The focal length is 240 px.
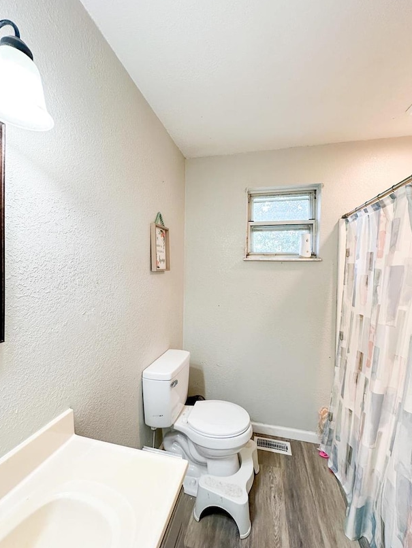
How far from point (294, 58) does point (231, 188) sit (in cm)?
97

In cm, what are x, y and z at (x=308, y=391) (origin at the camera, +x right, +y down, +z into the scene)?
(83, 96, 191)

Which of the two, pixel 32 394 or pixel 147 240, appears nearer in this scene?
pixel 32 394

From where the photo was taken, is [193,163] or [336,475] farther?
[193,163]

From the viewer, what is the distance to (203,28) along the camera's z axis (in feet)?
3.23

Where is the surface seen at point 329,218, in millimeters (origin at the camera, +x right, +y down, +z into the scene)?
(966, -433, 1849)

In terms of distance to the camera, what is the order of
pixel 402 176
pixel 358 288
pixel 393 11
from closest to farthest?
pixel 393 11 < pixel 358 288 < pixel 402 176

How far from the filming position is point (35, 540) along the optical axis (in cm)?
58

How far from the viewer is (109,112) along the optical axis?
1068 mm

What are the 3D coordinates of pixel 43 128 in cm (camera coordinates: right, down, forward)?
(-41, -37, 59)

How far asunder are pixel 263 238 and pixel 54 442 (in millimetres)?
1844

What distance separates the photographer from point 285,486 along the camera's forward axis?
1516mm

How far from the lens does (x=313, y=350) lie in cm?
189

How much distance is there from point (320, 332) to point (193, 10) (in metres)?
2.01

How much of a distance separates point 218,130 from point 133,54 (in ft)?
2.38

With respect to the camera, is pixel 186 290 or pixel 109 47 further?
pixel 186 290

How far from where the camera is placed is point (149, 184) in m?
1.45

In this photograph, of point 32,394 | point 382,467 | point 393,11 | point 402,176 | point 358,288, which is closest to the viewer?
point 32,394

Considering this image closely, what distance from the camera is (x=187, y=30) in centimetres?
99

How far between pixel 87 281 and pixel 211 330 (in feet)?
4.37

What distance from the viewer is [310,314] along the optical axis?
6.20 feet

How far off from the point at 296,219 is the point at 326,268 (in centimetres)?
47

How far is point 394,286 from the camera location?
1117mm
